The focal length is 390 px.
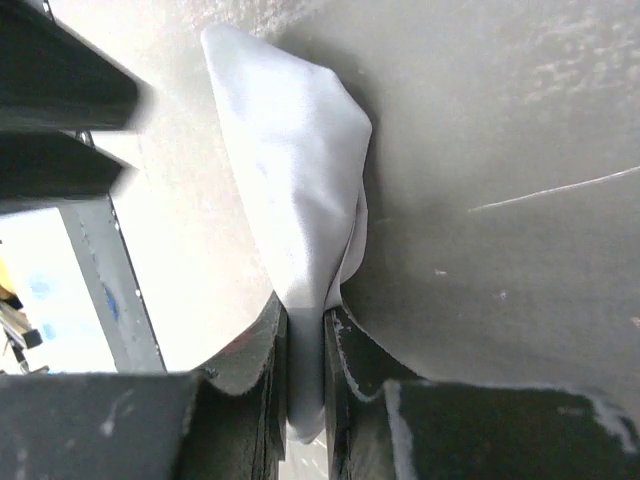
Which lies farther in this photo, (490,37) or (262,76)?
(262,76)

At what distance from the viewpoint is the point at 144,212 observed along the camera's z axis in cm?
25.1

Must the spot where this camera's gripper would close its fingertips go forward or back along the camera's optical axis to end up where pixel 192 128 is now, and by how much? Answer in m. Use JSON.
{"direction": "forward", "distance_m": 0.035}

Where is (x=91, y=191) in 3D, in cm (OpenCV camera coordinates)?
(-6.5, -1.5, 11.0)

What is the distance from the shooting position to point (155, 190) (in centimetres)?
23.0

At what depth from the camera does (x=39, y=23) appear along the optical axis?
0.086 meters

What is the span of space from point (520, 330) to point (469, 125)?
0.188 ft

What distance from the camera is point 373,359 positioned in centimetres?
8.2

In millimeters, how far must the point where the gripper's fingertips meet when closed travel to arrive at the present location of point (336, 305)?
30

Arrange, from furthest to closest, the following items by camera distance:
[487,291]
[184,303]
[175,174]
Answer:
[184,303], [175,174], [487,291]

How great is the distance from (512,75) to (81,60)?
99 mm

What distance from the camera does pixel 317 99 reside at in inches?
4.58

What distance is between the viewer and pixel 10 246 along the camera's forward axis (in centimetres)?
59.6

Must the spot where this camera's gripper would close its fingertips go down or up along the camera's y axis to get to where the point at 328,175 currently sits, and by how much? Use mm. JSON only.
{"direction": "up", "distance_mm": 40}

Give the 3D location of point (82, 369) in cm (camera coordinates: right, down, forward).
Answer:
(-31.9, 17.0, 52.2)

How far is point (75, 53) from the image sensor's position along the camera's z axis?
0.087 meters

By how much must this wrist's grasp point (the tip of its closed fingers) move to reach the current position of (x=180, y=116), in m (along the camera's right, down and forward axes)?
(-0.064, -0.081, 0.039)

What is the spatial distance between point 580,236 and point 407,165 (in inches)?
1.88

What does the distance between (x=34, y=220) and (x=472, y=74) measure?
496 mm

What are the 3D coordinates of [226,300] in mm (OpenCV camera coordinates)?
(-51, 31, 213)

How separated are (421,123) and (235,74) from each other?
0.061 m

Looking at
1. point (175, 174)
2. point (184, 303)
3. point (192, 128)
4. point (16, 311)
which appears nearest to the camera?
point (192, 128)

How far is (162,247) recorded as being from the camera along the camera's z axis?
0.814ft

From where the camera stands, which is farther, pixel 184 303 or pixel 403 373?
pixel 184 303

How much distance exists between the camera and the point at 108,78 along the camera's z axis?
9.0cm

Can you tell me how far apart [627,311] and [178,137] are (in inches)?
7.46

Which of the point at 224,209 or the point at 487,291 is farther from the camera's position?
the point at 224,209
